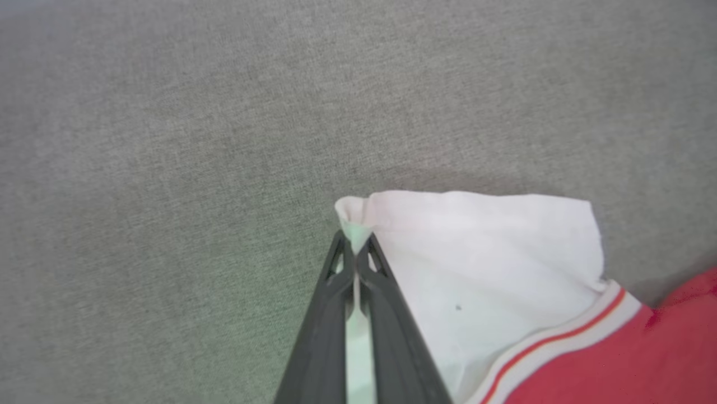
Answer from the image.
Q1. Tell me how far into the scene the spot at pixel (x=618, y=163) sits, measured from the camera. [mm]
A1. 152 mm

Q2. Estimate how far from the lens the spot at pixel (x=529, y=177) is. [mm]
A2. 149 mm

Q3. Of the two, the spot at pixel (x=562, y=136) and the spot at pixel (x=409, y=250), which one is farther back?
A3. the spot at pixel (x=562, y=136)

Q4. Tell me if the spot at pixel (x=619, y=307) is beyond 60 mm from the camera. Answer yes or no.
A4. yes

